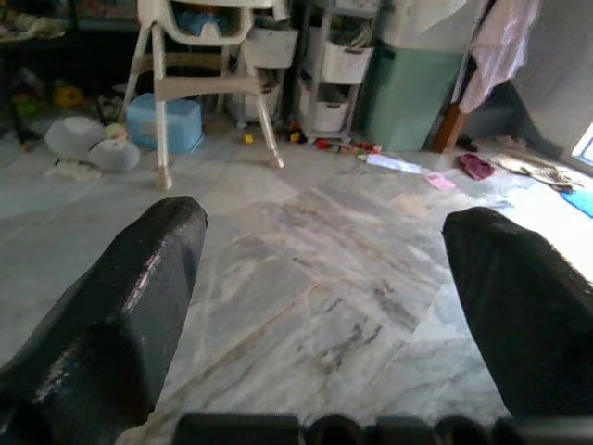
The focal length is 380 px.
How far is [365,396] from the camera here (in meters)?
0.925

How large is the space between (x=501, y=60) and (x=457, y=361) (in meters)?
1.426

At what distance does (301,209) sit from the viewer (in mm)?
1487

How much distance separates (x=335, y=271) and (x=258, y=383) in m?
0.463

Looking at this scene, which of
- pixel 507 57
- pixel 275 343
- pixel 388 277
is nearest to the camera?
pixel 275 343

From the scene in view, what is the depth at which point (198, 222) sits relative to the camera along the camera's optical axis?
0.313 ft

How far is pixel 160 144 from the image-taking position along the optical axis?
1438 mm

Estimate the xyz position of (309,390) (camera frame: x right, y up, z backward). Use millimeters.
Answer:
(32, -410, -913)

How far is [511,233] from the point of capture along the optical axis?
78mm

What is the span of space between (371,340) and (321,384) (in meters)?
0.204

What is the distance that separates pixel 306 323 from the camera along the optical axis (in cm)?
106.5

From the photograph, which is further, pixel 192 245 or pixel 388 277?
pixel 388 277

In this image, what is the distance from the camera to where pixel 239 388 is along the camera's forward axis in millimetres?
889

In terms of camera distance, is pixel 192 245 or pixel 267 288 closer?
pixel 192 245

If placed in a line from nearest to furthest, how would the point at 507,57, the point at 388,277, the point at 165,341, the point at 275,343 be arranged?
1. the point at 165,341
2. the point at 275,343
3. the point at 388,277
4. the point at 507,57

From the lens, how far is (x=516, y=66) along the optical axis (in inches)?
70.98

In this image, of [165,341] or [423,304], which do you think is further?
[423,304]

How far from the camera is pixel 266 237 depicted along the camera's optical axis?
132.1 centimetres

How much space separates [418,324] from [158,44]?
130.1 cm

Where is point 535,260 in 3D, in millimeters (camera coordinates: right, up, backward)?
(44, -8, -70)

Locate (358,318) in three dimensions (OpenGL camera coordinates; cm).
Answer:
(18.1, -28.6, -110.8)

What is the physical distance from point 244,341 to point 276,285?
0.720 ft
